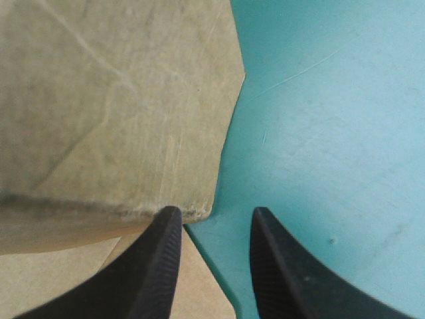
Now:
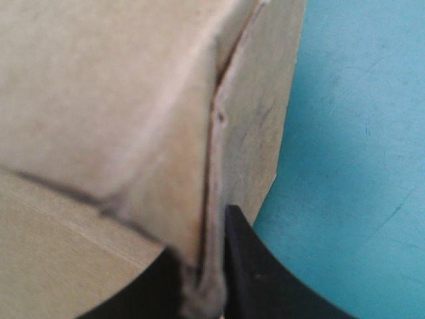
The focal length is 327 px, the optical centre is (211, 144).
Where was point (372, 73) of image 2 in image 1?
[276, 82]
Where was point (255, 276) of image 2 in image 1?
on the gripper
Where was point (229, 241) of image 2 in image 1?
on the gripper
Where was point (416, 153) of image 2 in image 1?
[293, 169]
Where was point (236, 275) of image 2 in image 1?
on the gripper
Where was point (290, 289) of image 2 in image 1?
on the gripper
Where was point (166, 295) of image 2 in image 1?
on the gripper
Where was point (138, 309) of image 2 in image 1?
on the gripper
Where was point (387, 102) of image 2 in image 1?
[281, 112]
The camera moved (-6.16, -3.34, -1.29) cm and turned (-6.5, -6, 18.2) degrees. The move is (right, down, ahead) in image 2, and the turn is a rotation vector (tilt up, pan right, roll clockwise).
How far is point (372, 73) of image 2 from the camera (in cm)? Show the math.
In image 1: (276, 82)
Lens distortion: small
Without the rotation = (276, 82) rotated by (6.5, 6, -18.2) degrees = (284, 17)
Disparity in x = 284 - 372 = -88 px
Pixels from centre = 284 - 211 = 73 px
Depth = (focal length * move right - pixels from centre * move ahead) / disparity = (327 * (-6.16) - 73 * (-1.29)) / (-88) = (-2014.32 - (-94.17)) / (-88) = -1920.15 / (-88) = 21.8 cm
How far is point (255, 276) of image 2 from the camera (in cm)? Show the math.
In image 1: it moves with the camera, so can't triangulate
Depth ≈ 7.5 cm
